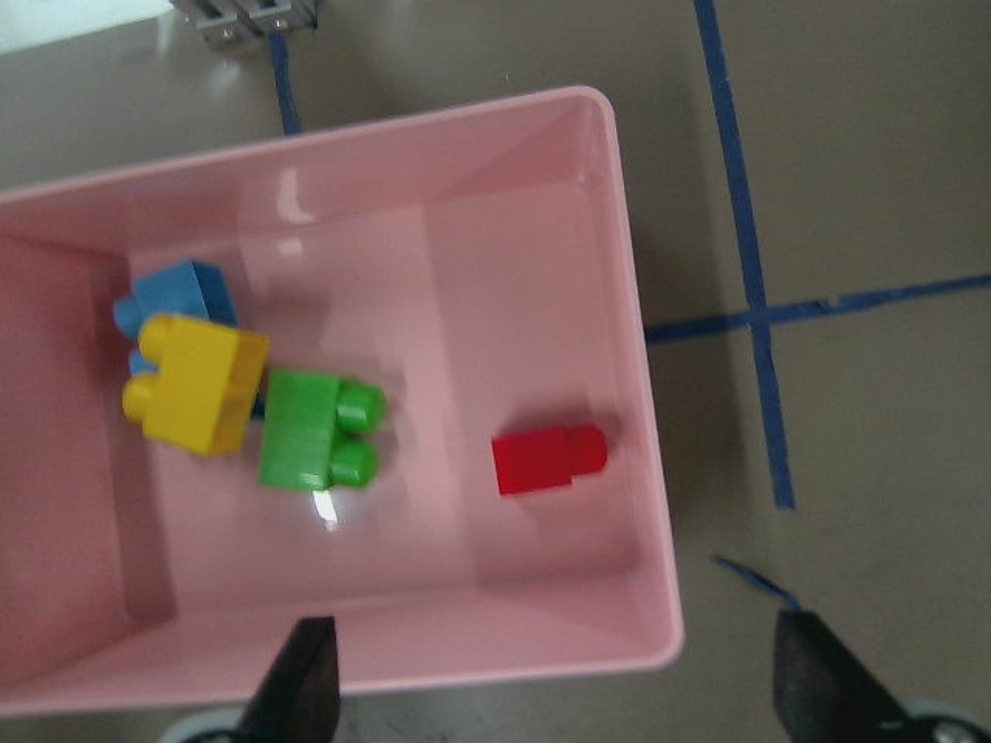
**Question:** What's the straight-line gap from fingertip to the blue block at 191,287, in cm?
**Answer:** ~31.0cm

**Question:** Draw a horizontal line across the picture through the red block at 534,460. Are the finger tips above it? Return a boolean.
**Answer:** false

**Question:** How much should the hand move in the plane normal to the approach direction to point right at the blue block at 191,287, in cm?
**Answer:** left by 18.0cm / up by 7.8cm

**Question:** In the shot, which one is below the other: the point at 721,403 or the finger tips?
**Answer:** the finger tips

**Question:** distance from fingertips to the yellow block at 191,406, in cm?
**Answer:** ~25.8cm

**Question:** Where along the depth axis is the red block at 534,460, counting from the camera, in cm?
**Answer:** ~36.9cm

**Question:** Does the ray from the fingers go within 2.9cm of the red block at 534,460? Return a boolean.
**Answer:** true

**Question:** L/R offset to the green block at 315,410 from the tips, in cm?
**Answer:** left by 10.9cm

